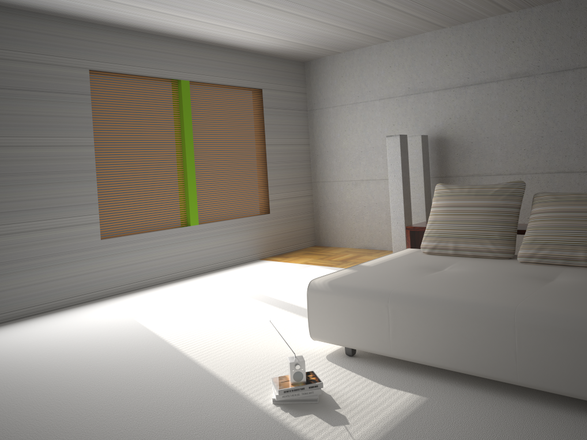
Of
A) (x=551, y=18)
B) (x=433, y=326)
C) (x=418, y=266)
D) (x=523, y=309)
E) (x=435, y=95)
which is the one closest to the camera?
(x=523, y=309)

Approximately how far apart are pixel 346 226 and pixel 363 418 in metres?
5.65

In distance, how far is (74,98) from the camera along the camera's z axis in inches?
217

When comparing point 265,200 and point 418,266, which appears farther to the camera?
point 265,200

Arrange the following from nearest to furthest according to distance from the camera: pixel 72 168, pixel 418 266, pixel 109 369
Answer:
pixel 109 369 < pixel 418 266 < pixel 72 168

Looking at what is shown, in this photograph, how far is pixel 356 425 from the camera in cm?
271

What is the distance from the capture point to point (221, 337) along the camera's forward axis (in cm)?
424

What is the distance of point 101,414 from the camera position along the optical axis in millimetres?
3012

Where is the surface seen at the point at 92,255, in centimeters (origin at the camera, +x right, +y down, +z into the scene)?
(-225, 40, 576)

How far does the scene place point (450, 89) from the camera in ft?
22.6

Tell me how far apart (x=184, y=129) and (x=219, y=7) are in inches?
70.6

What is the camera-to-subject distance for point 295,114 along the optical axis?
833cm

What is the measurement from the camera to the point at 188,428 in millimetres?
2794

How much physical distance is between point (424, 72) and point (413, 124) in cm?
75

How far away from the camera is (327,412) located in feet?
9.43

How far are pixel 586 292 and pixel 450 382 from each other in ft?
3.10

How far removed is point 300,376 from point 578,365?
4.75 feet

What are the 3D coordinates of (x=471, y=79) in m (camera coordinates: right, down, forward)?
(2.38, -1.88, 6.70)

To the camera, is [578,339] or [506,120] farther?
[506,120]

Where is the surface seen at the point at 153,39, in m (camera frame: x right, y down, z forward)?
(-1.76, -2.27, 6.25)

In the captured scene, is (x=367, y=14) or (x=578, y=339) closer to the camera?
(x=578, y=339)

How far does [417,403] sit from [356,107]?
5744 millimetres

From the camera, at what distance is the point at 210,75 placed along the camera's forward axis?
6956mm
